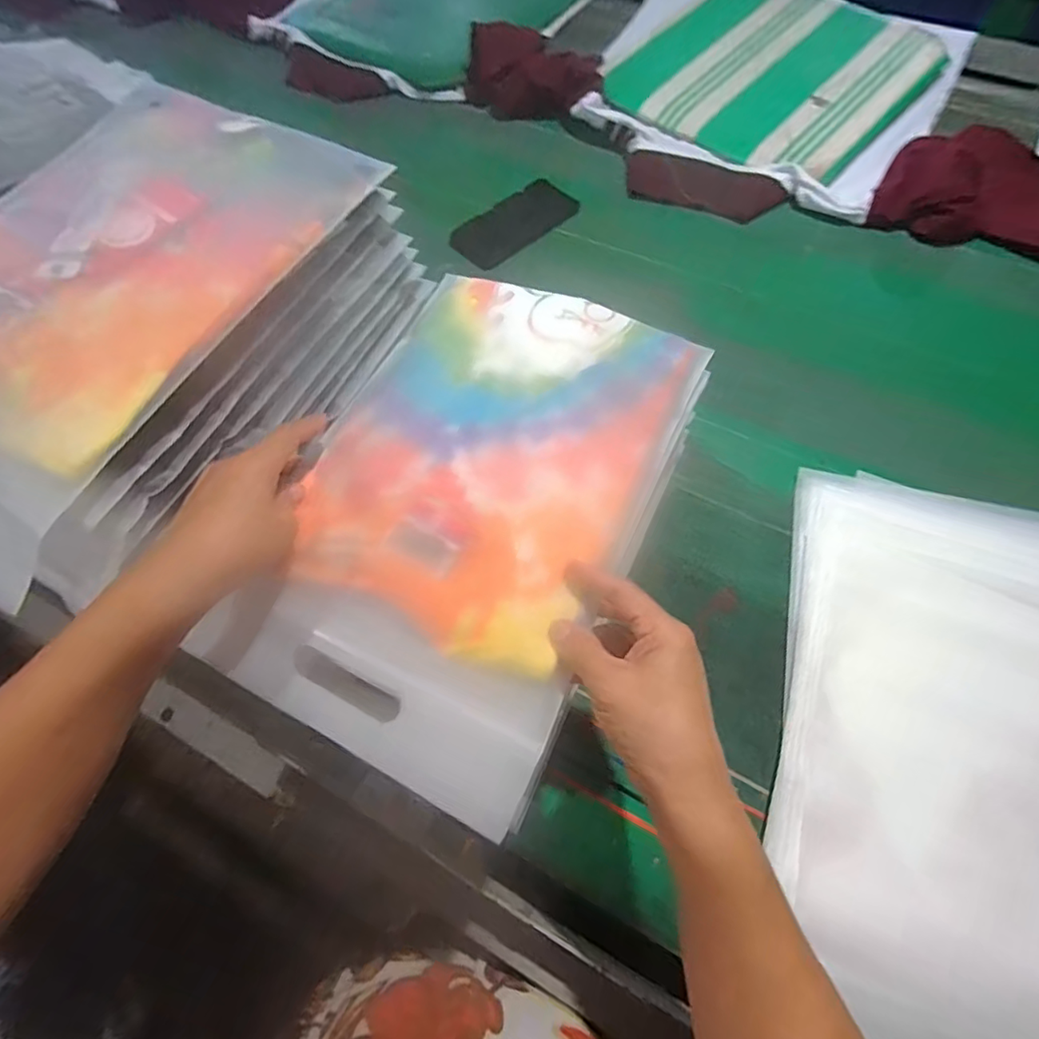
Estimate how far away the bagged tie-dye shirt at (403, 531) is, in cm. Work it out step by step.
Opposite edges: (616, 311), (344, 748)
True size ≈ 36.0 cm
Size in the image = √((616 - 344)² + (748 - 311)²) = 515 px
Focal length ≈ 550 px
Depth = focal length · true size / size in the image = 550 · 36.0 / 515 = 38.4 cm
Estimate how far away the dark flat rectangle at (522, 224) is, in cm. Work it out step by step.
Opposite edges: (461, 255), (562, 191)
True size ≈ 15.5 cm
Size in the image = √((562 - 461)² + (255 - 191)²) = 120 px
Depth = focal length · true size / size in the image = 550 · 15.5 / 120 = 71.0 cm
